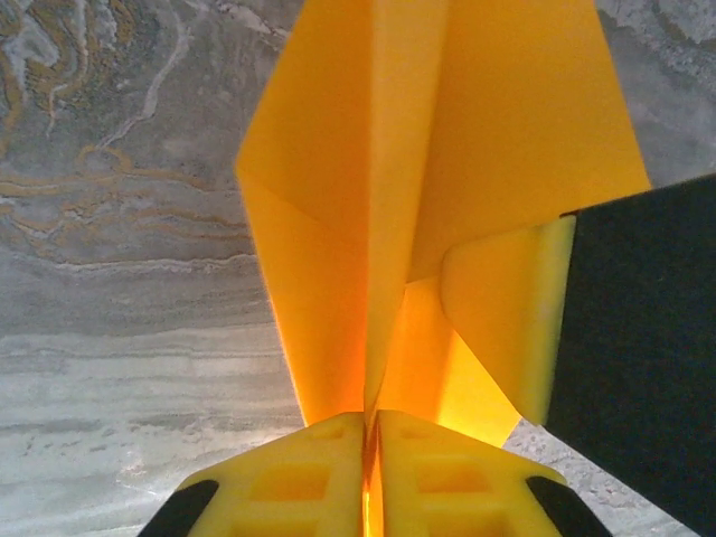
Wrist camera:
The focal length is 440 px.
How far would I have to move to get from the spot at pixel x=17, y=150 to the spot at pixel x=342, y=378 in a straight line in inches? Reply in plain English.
As the crow flies, the spot at pixel x=17, y=150 to the spot at pixel x=342, y=378 is 3.3 inches.
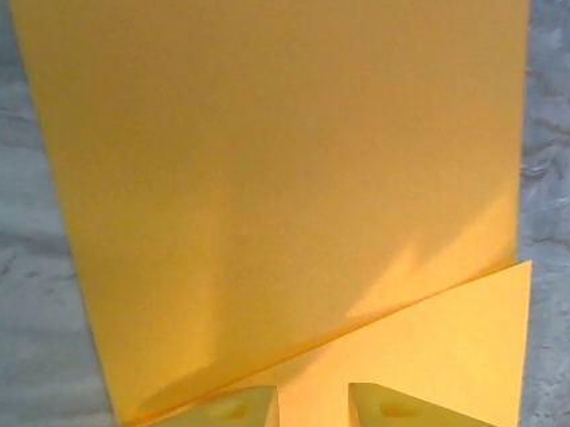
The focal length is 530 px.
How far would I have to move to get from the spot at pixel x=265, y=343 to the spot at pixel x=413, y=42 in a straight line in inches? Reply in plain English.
As the crow flies, the spot at pixel x=265, y=343 to the spot at pixel x=413, y=42 is 2.5 inches.
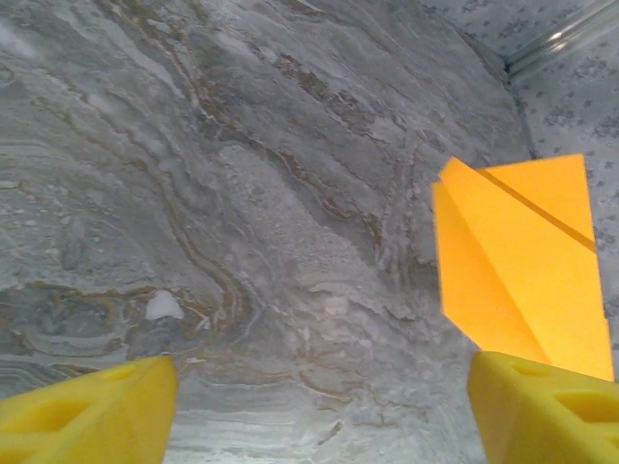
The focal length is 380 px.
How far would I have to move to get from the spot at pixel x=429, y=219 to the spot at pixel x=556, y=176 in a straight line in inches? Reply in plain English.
As the crow flies, the spot at pixel x=429, y=219 to the spot at pixel x=556, y=176 is 7.4 inches.
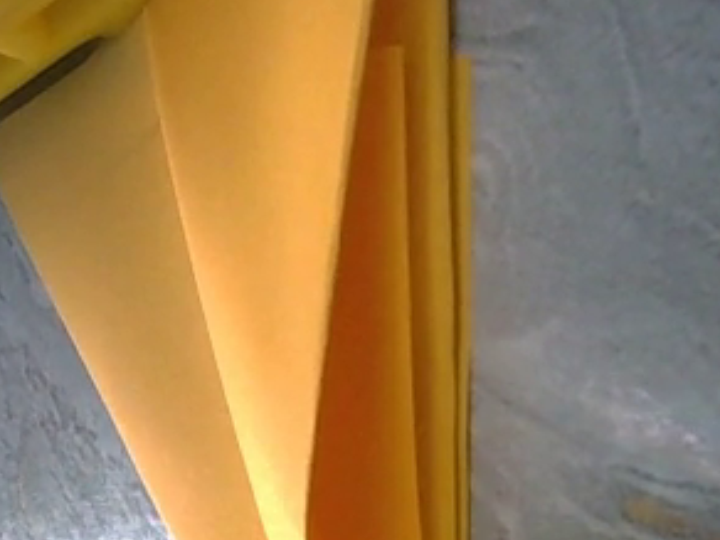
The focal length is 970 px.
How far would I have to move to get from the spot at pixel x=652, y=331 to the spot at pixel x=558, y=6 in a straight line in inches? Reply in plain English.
As the crow flies, the spot at pixel x=652, y=331 to the spot at pixel x=558, y=6 is 0.9 inches.
